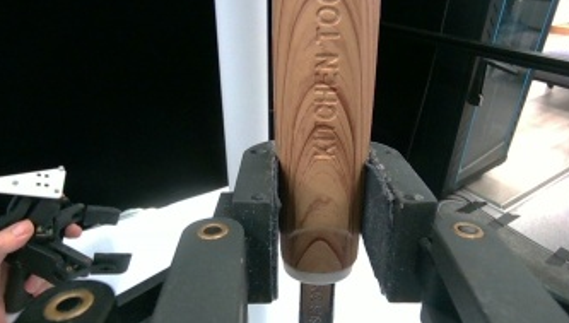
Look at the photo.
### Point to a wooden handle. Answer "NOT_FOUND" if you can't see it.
x=325, y=118

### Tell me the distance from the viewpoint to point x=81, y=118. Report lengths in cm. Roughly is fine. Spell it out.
One hundred ten centimetres.

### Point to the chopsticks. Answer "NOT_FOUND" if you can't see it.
NOT_FOUND

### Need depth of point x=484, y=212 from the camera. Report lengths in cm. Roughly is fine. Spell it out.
One hundred seventy-two centimetres.

